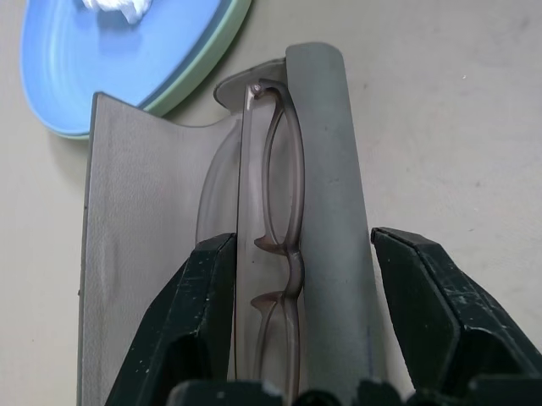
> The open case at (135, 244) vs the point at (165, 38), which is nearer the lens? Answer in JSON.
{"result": "open case at (135, 244)"}
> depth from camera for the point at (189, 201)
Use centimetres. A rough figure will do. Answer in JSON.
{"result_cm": 15}
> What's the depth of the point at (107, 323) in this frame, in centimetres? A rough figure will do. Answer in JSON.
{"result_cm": 11}
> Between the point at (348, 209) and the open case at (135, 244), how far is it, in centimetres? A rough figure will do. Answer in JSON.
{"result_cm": 8}
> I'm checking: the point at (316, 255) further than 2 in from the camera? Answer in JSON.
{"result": true}
